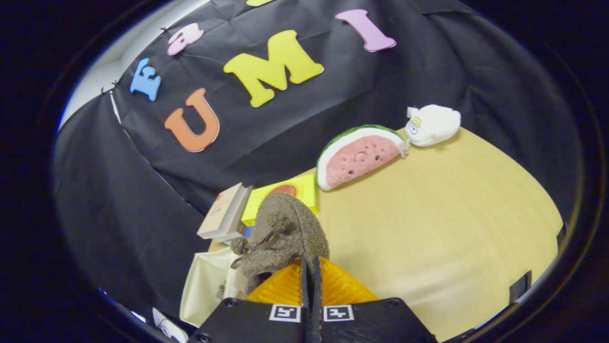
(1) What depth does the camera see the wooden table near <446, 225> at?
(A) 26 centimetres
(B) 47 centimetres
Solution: (A)
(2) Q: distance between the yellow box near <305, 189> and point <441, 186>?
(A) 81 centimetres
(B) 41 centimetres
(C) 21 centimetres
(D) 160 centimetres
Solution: (B)
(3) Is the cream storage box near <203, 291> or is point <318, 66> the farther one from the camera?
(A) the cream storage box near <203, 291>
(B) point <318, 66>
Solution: (B)
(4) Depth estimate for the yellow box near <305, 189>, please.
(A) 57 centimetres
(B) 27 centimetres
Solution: (A)
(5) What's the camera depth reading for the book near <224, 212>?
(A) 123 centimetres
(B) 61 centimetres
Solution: (B)
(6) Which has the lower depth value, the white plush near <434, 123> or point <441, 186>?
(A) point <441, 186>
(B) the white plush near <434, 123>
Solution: (A)
